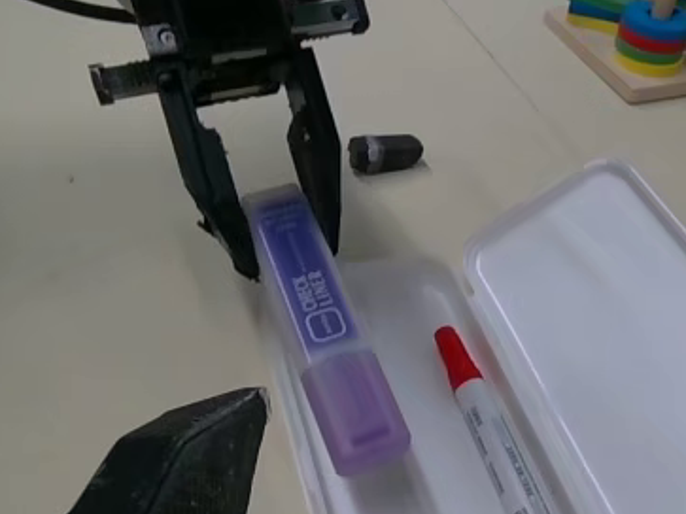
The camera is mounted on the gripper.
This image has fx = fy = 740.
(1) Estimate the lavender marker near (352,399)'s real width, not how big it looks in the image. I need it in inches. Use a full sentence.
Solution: The real width of the lavender marker near (352,399) is roughly 1.1 in.
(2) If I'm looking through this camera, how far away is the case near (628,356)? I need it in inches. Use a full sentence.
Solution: The case near (628,356) is at a depth of 11.6 in.
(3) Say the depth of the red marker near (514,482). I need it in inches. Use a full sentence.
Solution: The red marker near (514,482) is at a depth of 11.0 in.
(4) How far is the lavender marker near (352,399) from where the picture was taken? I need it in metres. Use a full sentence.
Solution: The lavender marker near (352,399) lies at roughly 0.257 m from the camera.
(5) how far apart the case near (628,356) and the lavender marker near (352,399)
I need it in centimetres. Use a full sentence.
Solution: The case near (628,356) and the lavender marker near (352,399) are 11.2 cm apart.
